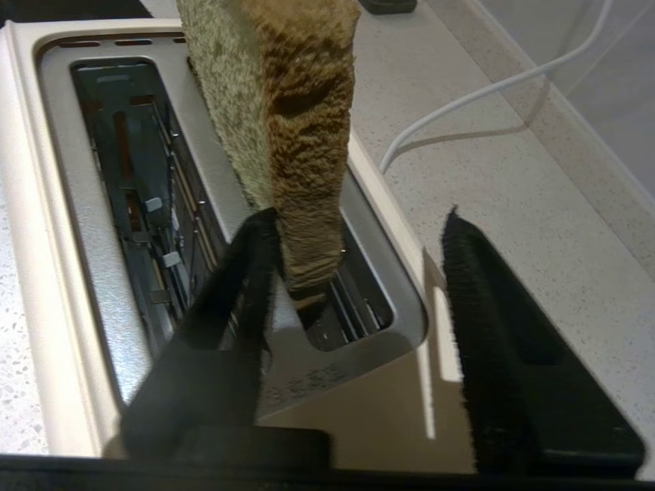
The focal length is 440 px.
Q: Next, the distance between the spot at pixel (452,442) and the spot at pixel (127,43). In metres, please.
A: About 0.180 m, straight-line.
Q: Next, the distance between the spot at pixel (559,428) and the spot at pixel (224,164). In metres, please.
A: About 0.129 m, straight-line.
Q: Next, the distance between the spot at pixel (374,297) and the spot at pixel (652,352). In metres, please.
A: About 0.367 m, straight-line.
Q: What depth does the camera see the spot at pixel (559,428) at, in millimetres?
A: About 70 mm from the camera.
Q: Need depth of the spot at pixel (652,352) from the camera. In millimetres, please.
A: Close to 388 mm.
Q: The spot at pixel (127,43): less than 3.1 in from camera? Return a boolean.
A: False
